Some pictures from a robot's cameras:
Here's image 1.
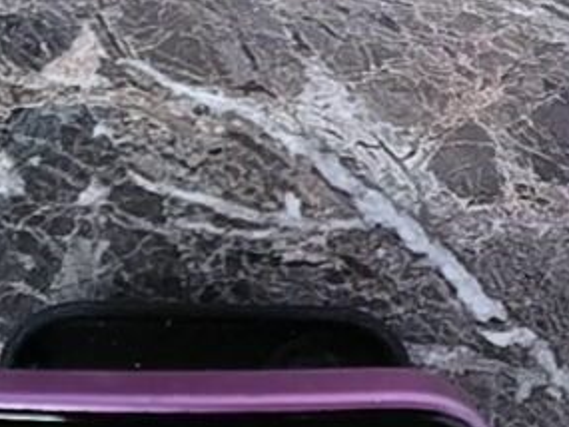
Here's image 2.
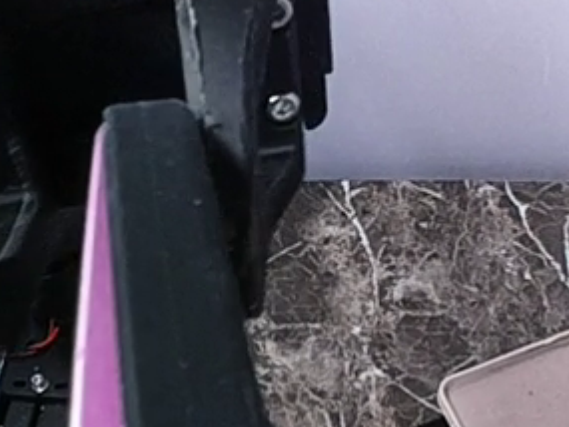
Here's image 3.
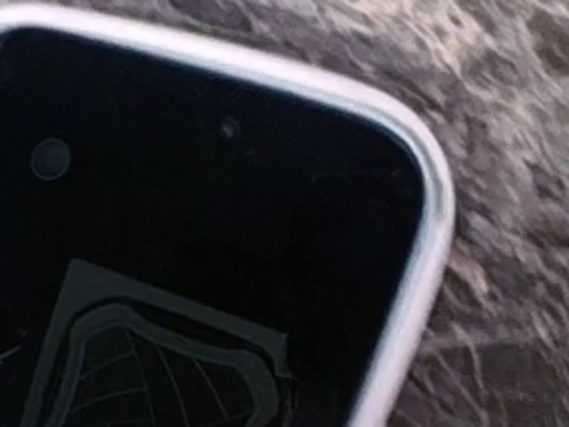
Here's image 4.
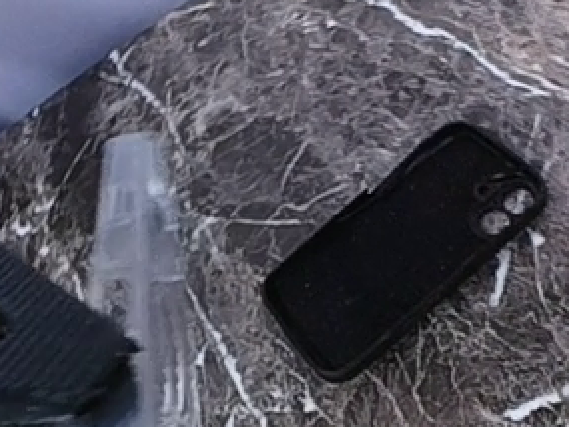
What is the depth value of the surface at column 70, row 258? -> 44.5 cm.
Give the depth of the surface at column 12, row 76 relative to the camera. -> 58.9 cm.
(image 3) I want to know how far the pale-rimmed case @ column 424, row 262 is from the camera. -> 8.5 cm.
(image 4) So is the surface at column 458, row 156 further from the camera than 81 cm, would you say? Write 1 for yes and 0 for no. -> 0
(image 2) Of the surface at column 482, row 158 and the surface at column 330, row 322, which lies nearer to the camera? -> The surface at column 330, row 322.
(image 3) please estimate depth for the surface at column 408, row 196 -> 8.6 cm.
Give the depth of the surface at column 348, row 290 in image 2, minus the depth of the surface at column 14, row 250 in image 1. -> 42.9 cm.
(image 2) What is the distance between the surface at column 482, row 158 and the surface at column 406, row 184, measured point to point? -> 10.3 cm.
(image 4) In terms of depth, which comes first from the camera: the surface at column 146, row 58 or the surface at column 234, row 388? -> The surface at column 234, row 388.
